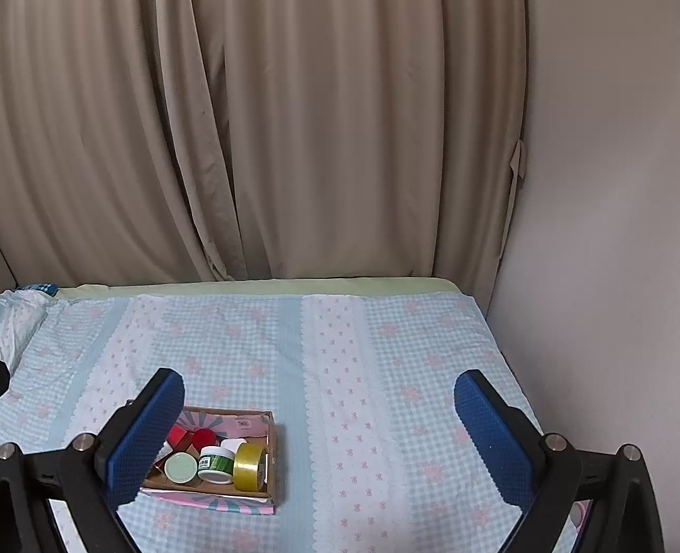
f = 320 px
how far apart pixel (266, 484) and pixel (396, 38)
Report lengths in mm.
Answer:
About 1063 millimeters, straight-line.
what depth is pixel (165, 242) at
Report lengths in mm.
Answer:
Close to 974 millimeters.
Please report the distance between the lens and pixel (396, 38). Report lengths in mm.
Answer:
Estimated at 681 millimeters.
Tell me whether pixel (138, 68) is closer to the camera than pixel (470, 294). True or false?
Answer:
True.
